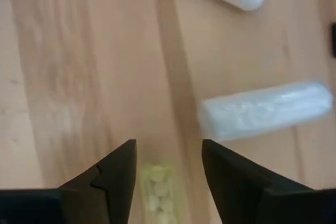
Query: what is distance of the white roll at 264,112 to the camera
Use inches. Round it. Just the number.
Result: 5
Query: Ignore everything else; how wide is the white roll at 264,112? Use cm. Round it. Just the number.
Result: 3
